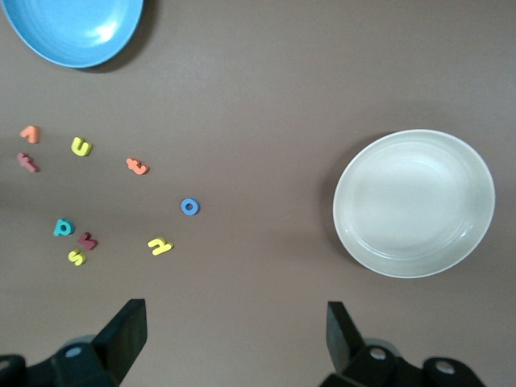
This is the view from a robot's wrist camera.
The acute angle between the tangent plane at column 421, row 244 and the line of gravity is 84 deg.
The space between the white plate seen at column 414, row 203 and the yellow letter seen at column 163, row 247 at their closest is 24.3 centimetres.
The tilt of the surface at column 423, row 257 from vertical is 64 deg.
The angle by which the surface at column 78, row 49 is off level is 22 deg.
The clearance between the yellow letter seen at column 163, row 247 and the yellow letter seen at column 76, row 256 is 11.7 centimetres.
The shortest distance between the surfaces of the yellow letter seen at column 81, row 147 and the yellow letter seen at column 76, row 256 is 15.7 centimetres.
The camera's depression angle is 75 deg.
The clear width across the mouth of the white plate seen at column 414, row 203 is 18.8 centimetres.
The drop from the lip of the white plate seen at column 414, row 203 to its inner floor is 1.9 centimetres.
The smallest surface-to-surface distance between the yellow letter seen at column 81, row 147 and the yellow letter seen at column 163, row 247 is 15.8 centimetres.
